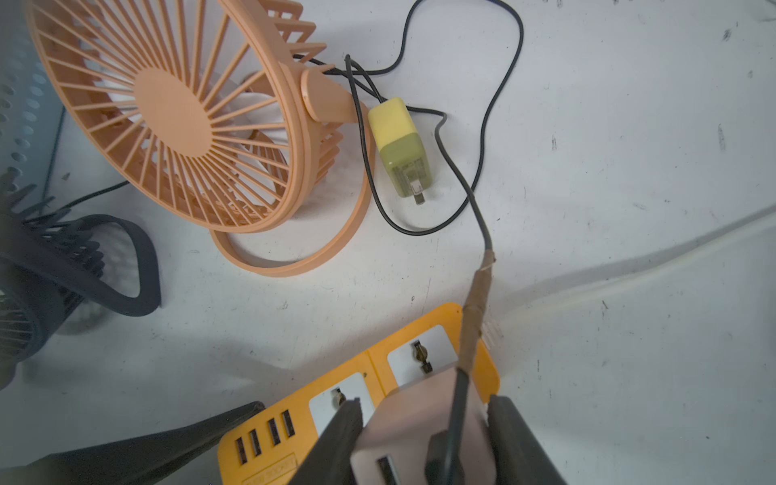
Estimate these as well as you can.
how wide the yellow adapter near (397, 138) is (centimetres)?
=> approx. 2.6 cm
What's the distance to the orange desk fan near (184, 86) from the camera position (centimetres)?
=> approx. 12.6 cm
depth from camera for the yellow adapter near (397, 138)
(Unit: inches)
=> approx. 6.4 in
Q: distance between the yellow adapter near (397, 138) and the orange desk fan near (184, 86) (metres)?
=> approx. 0.106 m
